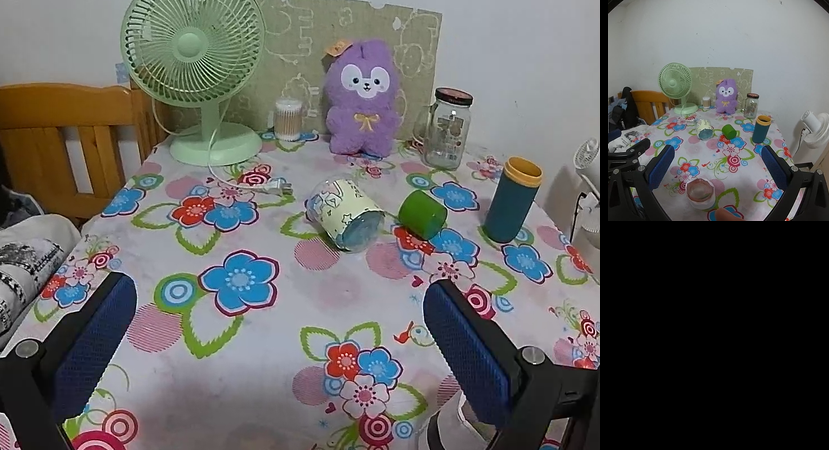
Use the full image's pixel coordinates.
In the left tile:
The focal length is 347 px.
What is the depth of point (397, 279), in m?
0.354
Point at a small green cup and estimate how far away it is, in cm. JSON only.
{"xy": [421, 214], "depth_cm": 40.2}
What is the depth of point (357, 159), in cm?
61.9
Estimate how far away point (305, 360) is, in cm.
26.9
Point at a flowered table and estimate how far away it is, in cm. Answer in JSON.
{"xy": [251, 353], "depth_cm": 27.4}
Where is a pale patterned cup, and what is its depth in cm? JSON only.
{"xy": [344, 214], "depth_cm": 37.6}
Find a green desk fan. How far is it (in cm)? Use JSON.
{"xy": [193, 60], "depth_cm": 46.0}
